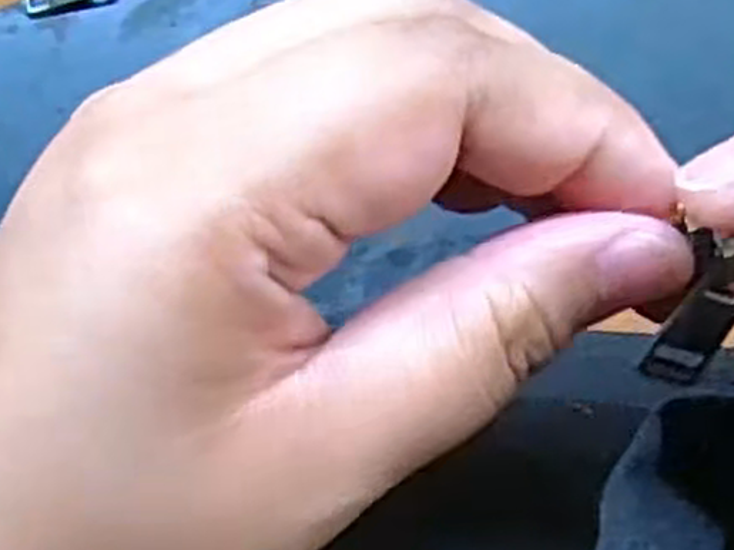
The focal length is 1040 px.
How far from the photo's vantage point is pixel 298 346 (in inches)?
5.85

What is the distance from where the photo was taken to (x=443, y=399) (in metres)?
0.147

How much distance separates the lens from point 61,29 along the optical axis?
1.198 feet

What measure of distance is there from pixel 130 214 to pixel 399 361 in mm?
42

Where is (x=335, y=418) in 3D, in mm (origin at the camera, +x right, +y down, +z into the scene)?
(-5, 20, 142)

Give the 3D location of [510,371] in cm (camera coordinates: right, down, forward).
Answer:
(1.9, 1.4, 15.0)

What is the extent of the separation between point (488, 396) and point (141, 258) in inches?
2.10

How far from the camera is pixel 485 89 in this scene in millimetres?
139

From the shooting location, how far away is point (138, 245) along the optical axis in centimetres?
12.8

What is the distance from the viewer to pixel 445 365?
14.6 centimetres

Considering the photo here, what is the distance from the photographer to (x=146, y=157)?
5.22 inches

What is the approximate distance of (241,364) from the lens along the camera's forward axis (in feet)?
0.451

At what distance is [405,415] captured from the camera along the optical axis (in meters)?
0.146

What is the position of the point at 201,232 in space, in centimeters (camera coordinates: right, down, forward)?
(-2.1, -0.5, 12.8)
